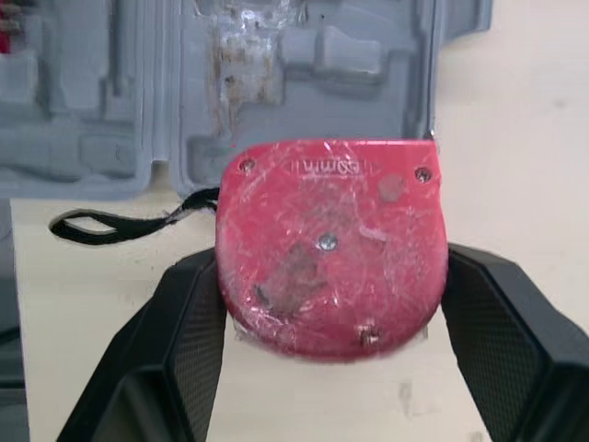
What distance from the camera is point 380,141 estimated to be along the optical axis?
95 mm

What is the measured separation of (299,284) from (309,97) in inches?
5.08

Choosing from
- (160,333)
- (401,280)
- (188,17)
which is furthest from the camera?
(188,17)

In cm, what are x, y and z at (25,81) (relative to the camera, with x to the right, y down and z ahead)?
(-12.3, -6.4, 16.2)

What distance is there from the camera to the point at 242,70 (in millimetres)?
175

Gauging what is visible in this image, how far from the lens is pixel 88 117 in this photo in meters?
0.167

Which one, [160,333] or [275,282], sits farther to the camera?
[275,282]

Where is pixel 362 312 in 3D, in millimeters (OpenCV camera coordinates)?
(15, 20, 81)

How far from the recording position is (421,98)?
18.6cm

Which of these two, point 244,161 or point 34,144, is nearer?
point 244,161

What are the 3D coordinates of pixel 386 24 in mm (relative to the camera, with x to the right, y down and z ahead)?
(46, -102, 184)

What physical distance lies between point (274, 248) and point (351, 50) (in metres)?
0.136

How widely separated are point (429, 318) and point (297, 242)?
0.116 feet

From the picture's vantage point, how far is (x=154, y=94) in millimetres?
165

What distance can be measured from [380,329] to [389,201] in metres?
0.031

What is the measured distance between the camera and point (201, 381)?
71 millimetres

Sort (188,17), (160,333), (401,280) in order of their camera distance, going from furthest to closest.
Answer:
1. (188,17)
2. (401,280)
3. (160,333)

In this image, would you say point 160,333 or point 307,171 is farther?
point 307,171

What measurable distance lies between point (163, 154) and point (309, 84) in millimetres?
81

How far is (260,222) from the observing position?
0.089m

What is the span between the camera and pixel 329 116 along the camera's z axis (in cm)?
18.7

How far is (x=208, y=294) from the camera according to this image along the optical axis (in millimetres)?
81
